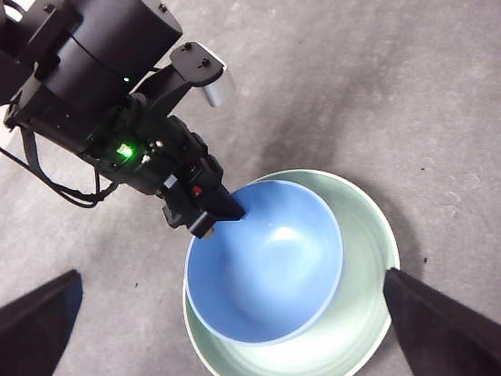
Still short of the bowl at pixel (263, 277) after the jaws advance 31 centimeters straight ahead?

no

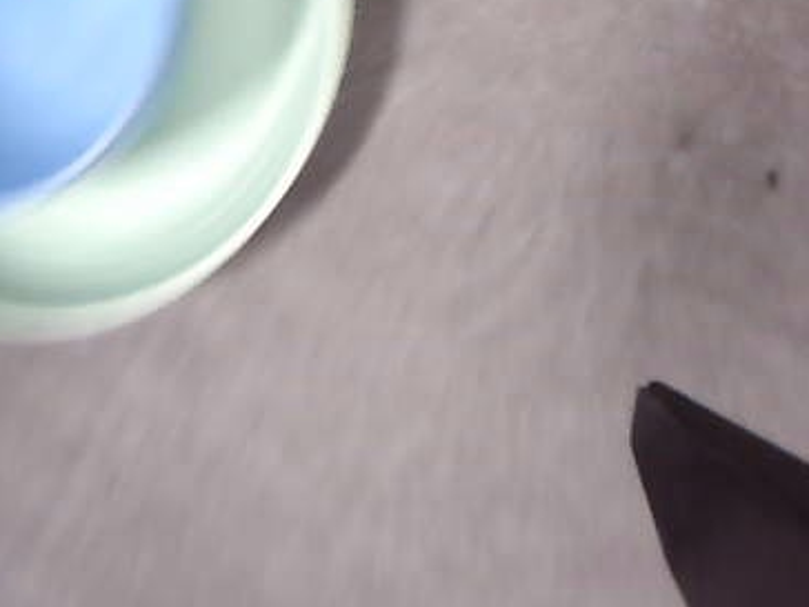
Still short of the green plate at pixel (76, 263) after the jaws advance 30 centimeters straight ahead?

no

